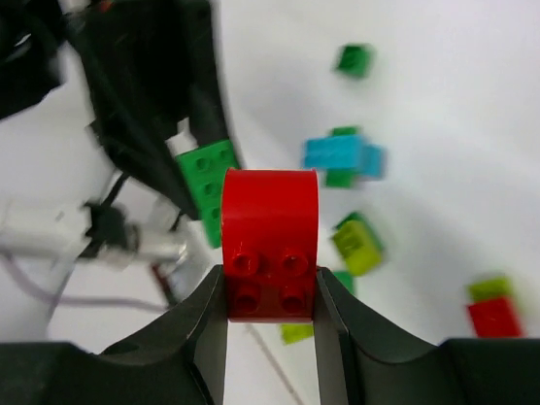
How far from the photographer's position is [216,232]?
23.8 cm

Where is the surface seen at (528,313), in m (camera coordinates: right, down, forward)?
(0.206, 0.088, 0.293)

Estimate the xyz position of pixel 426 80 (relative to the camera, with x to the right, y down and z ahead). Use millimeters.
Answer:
(159, -124, 386)

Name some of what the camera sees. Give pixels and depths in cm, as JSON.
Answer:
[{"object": "red lego", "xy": [270, 236], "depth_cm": 12.2}]

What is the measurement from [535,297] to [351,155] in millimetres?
190

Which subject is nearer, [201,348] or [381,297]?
[201,348]

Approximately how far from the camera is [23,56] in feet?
0.89

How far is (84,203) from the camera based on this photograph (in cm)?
53.2

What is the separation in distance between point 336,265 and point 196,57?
275 mm

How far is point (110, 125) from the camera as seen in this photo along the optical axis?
24.0cm

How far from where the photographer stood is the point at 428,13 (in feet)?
1.30

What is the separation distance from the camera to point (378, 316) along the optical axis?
9.3 cm

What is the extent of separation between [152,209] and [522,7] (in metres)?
0.60

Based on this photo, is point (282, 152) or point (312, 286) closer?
point (312, 286)

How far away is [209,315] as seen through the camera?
0.10 meters

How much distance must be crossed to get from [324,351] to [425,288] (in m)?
0.28

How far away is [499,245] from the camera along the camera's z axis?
316 millimetres
